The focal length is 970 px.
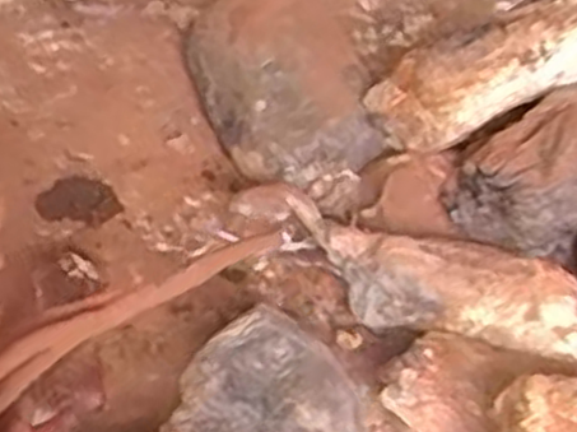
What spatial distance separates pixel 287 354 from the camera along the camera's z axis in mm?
528

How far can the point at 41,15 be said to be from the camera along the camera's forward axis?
0.85 m

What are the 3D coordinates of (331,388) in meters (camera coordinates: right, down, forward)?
(0.023, 0.093, 0.527)

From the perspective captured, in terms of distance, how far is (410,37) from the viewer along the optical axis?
0.98 m

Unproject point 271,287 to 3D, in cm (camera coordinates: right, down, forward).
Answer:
(-1.2, 5.1, 68.6)

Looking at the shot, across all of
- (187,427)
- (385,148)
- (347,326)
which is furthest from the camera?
(385,148)

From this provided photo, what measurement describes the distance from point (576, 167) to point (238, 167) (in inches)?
9.69

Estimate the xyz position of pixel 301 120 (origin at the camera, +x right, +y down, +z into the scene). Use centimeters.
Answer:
(0.8, -7.0, 73.1)

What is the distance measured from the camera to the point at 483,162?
0.66 metres

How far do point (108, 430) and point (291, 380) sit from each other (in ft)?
0.41

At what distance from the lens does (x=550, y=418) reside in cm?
50.3

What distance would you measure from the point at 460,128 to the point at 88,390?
1.060 feet

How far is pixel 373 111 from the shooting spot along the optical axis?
2.363ft

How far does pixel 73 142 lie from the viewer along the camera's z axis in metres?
0.75

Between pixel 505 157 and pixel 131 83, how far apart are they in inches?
13.03

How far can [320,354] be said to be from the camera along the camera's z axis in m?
0.54

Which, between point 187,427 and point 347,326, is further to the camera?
point 347,326

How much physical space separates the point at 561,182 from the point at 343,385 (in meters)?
0.21

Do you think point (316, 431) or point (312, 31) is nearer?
point (316, 431)

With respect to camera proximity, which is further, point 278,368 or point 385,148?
point 385,148

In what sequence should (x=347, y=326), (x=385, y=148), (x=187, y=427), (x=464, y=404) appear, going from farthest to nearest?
(x=385, y=148)
(x=347, y=326)
(x=464, y=404)
(x=187, y=427)

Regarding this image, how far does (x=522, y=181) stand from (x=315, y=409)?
0.721 feet

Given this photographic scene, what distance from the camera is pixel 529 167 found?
2.105 ft
